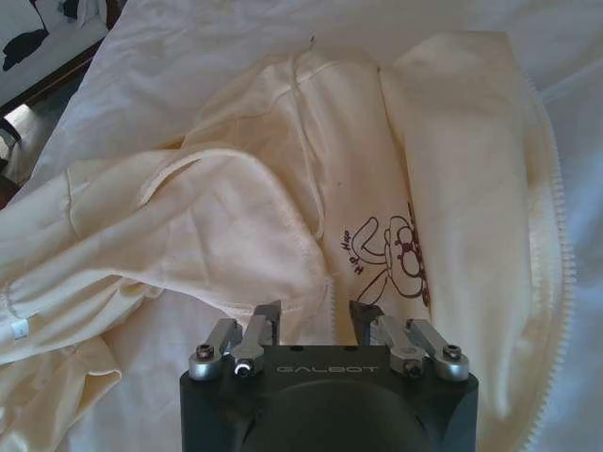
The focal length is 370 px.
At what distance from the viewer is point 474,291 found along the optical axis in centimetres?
17.9

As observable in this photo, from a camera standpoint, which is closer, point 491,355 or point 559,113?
point 491,355

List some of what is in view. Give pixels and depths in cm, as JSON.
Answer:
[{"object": "clothes", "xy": [283, 187], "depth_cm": 26.7}]

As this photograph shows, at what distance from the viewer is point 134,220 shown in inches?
12.48

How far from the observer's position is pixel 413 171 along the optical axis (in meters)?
0.210

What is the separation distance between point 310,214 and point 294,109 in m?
0.085

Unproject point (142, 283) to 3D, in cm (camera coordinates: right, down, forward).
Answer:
(-12.3, 4.3, 29.2)

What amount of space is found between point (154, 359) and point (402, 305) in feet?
0.640

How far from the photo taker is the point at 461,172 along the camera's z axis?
195 millimetres

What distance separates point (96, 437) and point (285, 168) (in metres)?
0.244

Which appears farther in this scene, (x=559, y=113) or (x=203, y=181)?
(x=203, y=181)

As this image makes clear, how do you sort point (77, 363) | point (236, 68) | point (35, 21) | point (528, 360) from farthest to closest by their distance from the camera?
point (35, 21)
point (236, 68)
point (77, 363)
point (528, 360)

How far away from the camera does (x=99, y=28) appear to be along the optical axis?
2.614 metres

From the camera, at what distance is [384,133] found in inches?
9.49

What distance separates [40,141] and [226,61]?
10.256ft

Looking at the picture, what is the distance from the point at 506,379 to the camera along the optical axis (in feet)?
0.567

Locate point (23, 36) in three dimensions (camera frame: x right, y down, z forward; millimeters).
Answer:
(-2440, -1724, 3255)

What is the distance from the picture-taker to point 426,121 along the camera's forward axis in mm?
213
